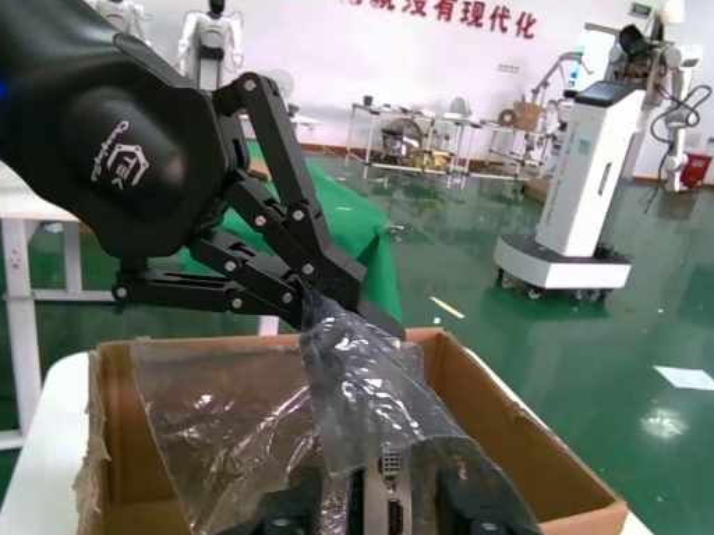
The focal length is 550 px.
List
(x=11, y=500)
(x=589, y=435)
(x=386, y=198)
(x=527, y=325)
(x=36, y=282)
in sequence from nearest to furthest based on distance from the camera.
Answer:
1. (x=11, y=500)
2. (x=589, y=435)
3. (x=36, y=282)
4. (x=527, y=325)
5. (x=386, y=198)

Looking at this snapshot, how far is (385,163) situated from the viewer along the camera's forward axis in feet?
18.587

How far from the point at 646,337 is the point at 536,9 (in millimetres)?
4306

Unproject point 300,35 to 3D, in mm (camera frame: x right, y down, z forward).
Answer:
(-554, -2272, 5384)

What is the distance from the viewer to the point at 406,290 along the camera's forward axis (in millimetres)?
2983

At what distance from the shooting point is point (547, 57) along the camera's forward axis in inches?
237.71

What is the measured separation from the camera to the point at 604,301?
3281 mm

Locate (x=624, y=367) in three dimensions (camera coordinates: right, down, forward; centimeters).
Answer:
(122.8, 46.0, 250.6)

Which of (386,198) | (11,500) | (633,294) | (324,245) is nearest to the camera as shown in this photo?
(324,245)

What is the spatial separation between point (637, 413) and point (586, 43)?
520.4 centimetres

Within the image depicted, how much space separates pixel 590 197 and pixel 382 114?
306.3 cm

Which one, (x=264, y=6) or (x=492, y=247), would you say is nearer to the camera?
(x=492, y=247)

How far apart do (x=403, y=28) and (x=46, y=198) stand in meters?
5.879

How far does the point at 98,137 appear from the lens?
20.6 cm

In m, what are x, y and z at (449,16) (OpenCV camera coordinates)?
(0.945, -2.566, 5.627)

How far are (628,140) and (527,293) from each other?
0.972m

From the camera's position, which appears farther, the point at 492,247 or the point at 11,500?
the point at 492,247

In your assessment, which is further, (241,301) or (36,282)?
(36,282)

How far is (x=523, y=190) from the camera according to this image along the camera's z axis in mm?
5711

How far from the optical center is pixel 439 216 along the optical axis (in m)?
4.676

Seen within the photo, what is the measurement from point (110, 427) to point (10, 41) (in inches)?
13.03

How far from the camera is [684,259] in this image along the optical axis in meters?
4.464

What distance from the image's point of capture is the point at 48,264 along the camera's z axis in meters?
2.634
